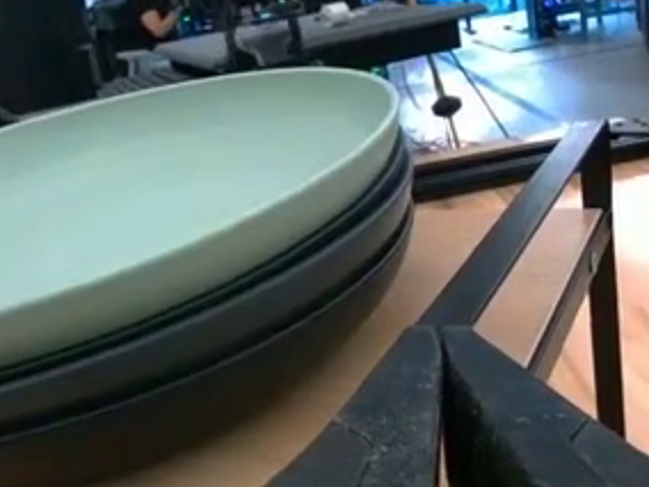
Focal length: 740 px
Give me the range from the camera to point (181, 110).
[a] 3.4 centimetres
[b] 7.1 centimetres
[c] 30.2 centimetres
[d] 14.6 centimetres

c

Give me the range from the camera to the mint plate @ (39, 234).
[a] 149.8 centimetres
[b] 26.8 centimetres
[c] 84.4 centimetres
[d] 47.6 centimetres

b

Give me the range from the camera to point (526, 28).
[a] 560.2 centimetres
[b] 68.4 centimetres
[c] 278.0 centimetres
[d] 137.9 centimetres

a

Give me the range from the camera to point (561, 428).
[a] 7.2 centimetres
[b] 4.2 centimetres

a

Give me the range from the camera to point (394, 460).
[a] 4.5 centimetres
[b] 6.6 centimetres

b

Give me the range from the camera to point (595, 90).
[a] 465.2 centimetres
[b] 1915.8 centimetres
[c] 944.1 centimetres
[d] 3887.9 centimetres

a

